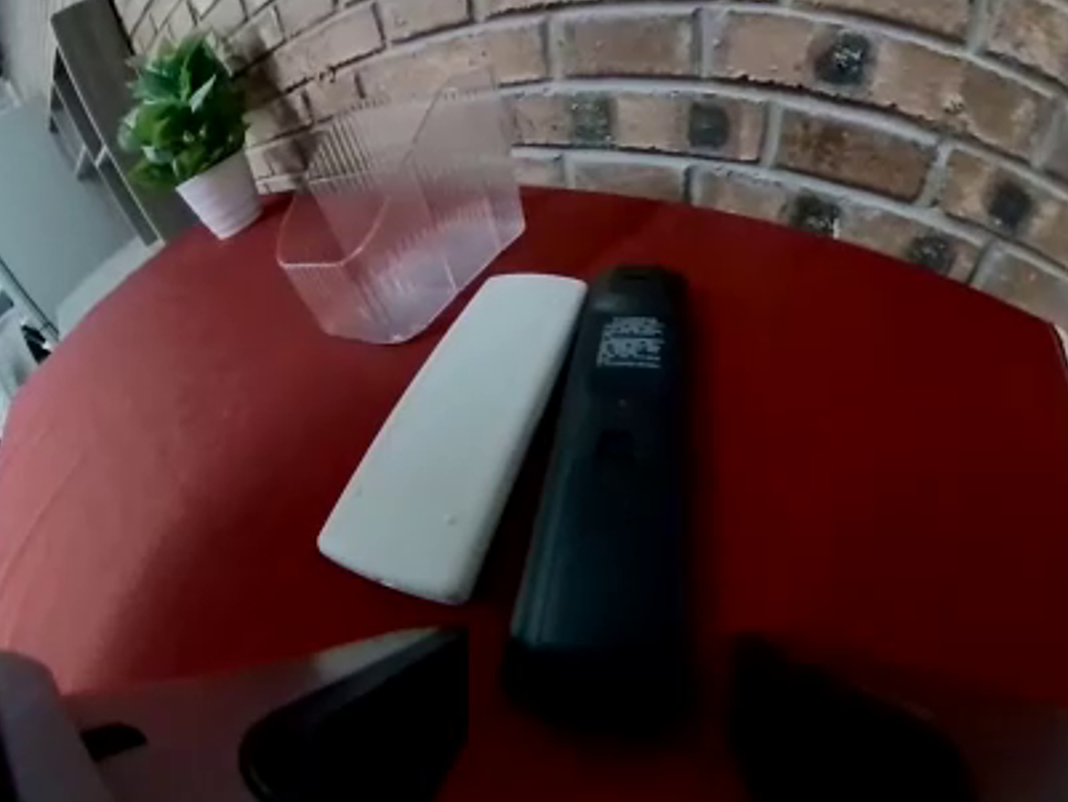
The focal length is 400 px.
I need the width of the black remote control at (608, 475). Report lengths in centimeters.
4.7
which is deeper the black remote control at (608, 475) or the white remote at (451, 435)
white remote
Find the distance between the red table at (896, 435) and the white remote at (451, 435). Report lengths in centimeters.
18.4
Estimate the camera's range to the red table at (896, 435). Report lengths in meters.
0.147
